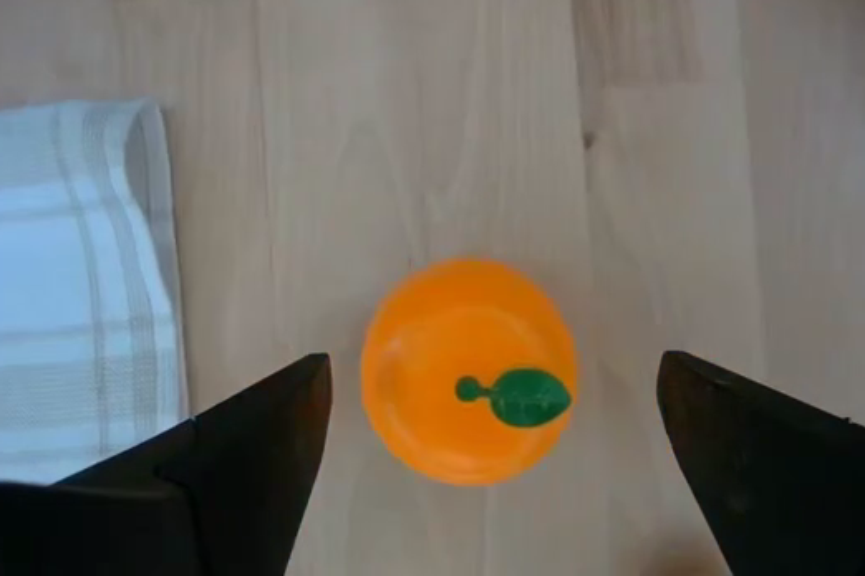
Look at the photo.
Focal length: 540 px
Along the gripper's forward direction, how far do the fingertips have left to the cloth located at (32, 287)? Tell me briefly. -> Estimated 47mm.
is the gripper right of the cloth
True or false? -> True
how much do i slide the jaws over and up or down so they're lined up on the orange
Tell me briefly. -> About 3mm to the left and 2mm up.
